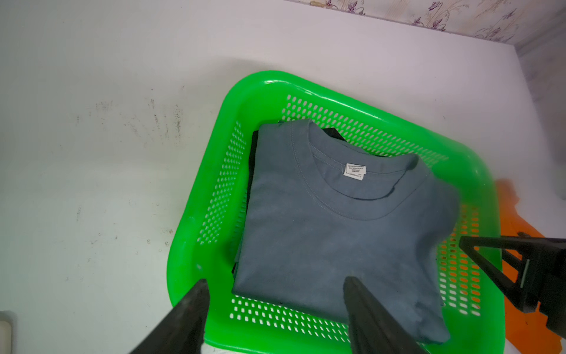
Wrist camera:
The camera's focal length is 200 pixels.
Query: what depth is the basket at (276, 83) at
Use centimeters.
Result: The depth is 23 cm.
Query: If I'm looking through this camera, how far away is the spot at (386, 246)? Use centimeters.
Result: Depth: 26 cm.
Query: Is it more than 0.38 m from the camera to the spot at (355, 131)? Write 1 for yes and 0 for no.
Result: 0
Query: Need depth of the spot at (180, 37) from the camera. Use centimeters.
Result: Around 32 cm.
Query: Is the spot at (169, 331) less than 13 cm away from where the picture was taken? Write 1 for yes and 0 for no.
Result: 1
